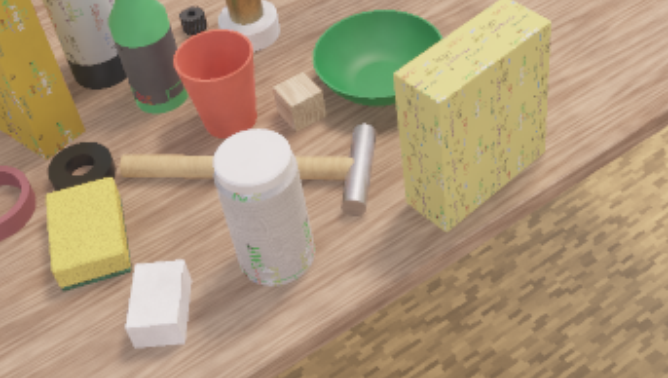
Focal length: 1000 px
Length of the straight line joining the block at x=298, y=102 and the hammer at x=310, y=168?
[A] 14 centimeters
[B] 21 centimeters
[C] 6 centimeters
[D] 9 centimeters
D

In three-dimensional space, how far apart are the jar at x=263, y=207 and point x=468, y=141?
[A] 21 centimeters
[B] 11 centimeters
A

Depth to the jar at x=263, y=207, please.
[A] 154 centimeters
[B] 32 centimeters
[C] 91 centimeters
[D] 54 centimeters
C

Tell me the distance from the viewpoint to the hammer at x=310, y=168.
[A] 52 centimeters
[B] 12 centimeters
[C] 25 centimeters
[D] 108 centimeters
D

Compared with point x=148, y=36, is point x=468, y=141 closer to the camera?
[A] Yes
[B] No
A

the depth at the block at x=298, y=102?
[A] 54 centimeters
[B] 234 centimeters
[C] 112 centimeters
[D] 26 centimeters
C

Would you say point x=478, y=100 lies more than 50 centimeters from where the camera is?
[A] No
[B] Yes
B

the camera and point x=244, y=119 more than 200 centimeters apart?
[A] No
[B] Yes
A

